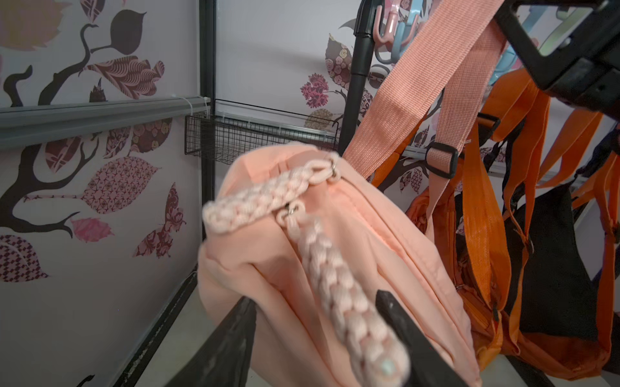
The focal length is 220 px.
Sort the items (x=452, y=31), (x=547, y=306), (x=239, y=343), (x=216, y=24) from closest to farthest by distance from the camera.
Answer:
1. (x=239, y=343)
2. (x=452, y=31)
3. (x=547, y=306)
4. (x=216, y=24)

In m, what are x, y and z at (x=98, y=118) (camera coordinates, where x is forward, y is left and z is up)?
(0.291, 0.288, 0.085)

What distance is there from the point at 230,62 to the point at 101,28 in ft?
0.990

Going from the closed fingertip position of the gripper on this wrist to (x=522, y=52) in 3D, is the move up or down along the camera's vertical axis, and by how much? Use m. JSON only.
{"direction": "up", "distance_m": 0.152}

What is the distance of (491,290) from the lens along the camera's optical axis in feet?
1.188

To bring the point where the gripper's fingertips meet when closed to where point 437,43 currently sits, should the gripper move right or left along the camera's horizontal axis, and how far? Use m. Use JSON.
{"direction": "right", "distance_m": 0.102}

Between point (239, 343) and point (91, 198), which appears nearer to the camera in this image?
point (239, 343)

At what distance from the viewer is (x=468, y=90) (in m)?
0.222

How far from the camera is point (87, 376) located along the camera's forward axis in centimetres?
36.7

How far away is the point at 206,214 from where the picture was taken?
0.309 feet

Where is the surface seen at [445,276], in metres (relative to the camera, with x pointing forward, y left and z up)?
(0.156, -0.096, -0.061)

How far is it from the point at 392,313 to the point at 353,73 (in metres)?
0.280

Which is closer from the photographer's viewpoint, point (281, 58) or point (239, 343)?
point (239, 343)

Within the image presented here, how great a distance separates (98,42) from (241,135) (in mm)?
352

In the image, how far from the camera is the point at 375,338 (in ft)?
0.207

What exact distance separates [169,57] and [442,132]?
0.509m

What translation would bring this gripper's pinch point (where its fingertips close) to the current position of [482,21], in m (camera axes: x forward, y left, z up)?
(0.072, -0.132, 0.170)

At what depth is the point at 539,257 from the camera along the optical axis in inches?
16.71

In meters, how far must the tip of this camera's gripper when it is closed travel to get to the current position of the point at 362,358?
0.037

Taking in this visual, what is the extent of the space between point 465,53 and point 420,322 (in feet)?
0.628

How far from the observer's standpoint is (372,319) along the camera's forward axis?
6.7 centimetres

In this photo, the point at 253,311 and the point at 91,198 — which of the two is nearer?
the point at 253,311

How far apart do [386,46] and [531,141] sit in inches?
9.91

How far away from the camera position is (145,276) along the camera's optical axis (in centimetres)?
47.3

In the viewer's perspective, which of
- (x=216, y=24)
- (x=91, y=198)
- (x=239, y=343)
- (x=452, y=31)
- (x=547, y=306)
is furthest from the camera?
(x=216, y=24)

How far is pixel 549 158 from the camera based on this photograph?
0.360 metres

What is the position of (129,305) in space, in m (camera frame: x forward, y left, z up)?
(0.440, 0.372, -0.229)
